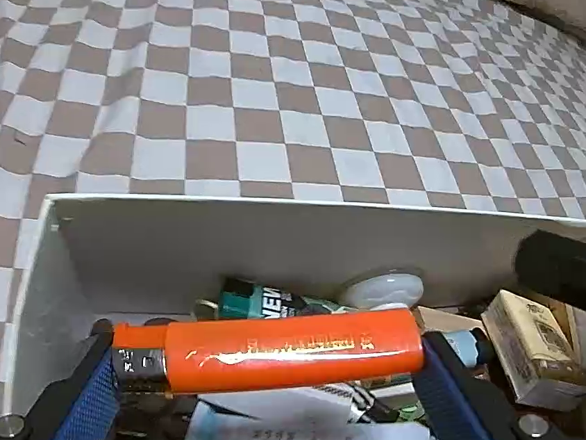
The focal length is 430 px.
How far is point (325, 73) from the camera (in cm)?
40.4
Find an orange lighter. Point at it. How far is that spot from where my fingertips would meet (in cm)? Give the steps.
Where the fingertips would meet: pixel (265, 337), depth ≈ 13.1 cm
Orange lighter: pixel (291, 352), depth ≈ 10.3 cm
Forward = object depth − fingertip depth = 10.3 − 13.1 = -2.8 cm
Right of the fingertips ≈ 0.6 cm
Down from the fingertips ≈ -0.3 cm
Distance = √(forward² + right² + down²) = √((-2.8)² + 0.6² + (-0.3)²) = 2.9 cm
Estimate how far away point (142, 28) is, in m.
0.386
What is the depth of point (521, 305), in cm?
22.7
